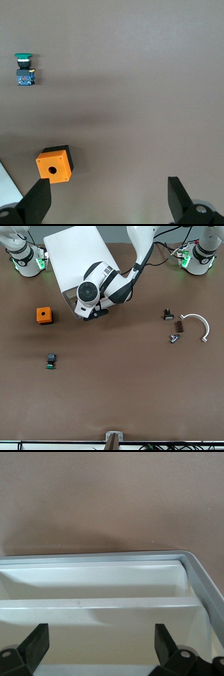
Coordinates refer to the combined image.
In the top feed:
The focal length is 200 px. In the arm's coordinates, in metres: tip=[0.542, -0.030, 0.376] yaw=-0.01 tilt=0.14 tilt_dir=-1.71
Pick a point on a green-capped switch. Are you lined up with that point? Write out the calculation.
Green-capped switch: at (24, 69)
Spot straight below the gripper: (119, 95)
Error right in the image: about -0.234 m
Error up in the image: about 0.074 m
Image right, in the arm's axes = (cos(yaw), sin(yaw)) = (cos(-0.01), sin(-0.01)) = (1.000, -0.010)
Image up, in the arm's axes = (-sin(yaw), cos(yaw)) = (0.010, 1.000)
Move = error right * image right + error up * image up = -0.234 * (1.000, -0.010) + 0.074 * (0.010, 1.000) = (-0.233, 0.076) m
New position = tip + move = (0.542, -0.030) + (-0.233, 0.076) = (0.309, 0.046) m
Distance to move = sqrt((-0.233)^2 + 0.076^2) = 0.245 m
Lined up (within 0.02 m)? 0.245 >= 0.02, so no
